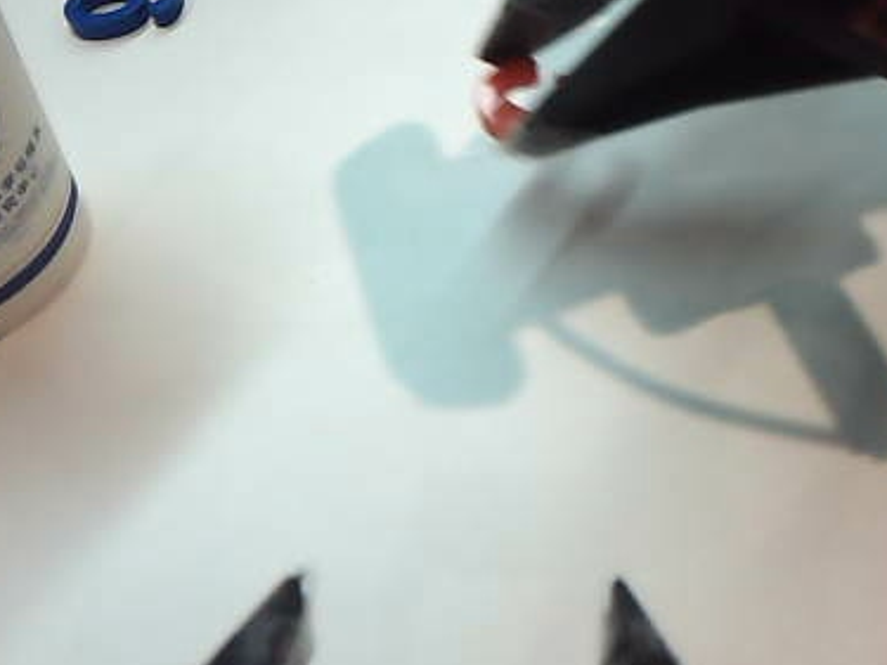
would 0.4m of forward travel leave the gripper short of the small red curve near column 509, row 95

nope

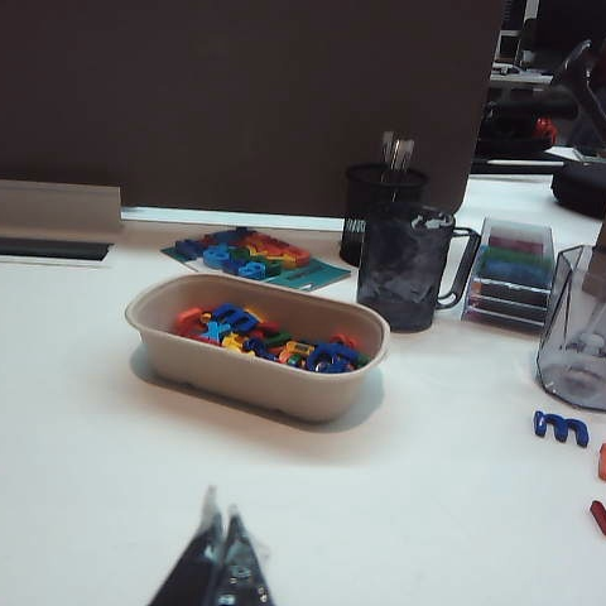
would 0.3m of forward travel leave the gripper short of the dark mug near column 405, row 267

yep

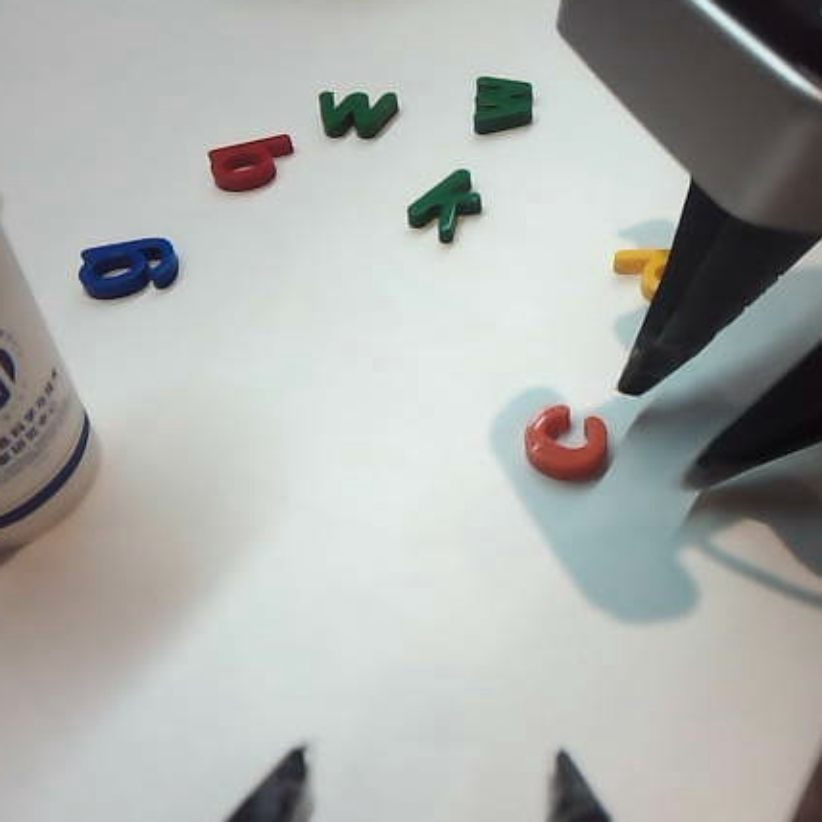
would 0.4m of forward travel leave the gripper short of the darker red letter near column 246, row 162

nope

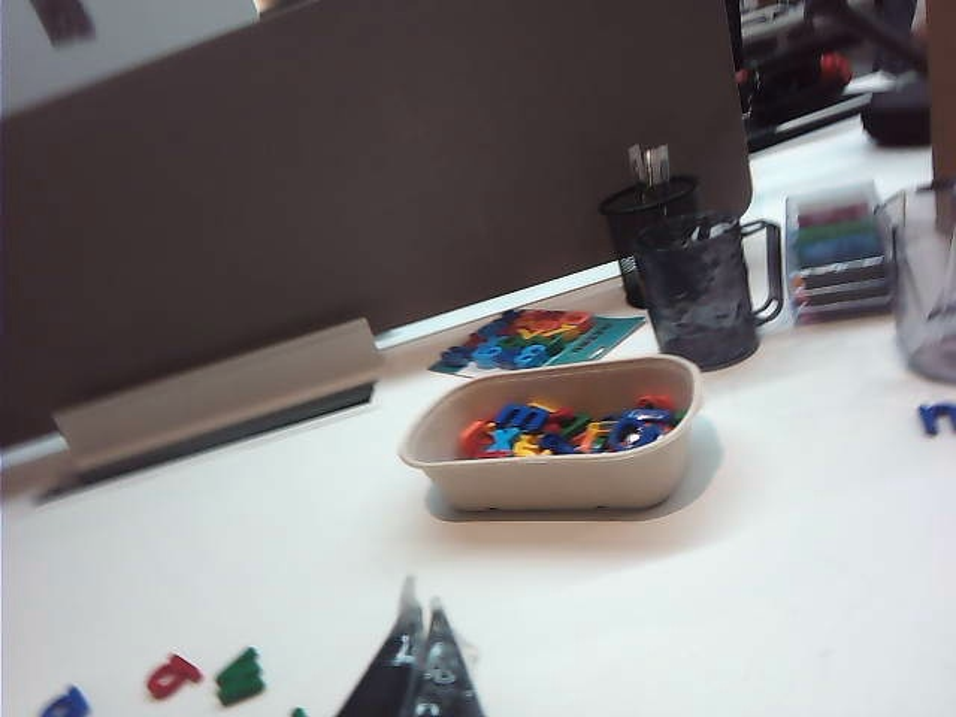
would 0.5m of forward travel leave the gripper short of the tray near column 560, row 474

nope

